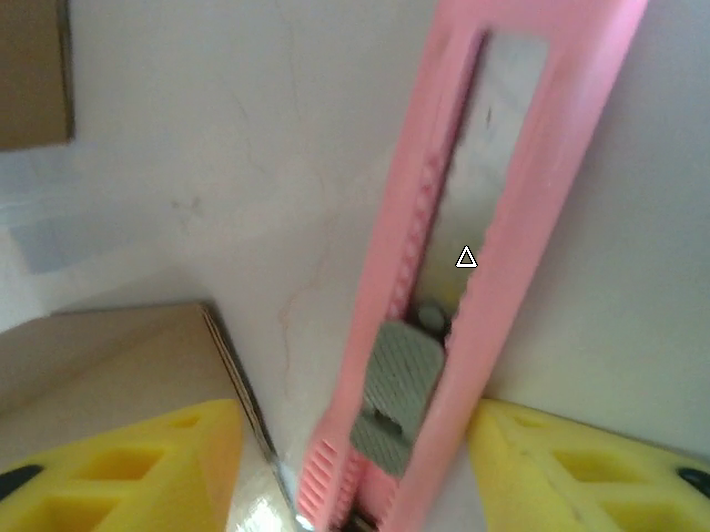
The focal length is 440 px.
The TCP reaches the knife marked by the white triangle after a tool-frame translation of two centimetres right, four centimetres up and zero centimetres forward.
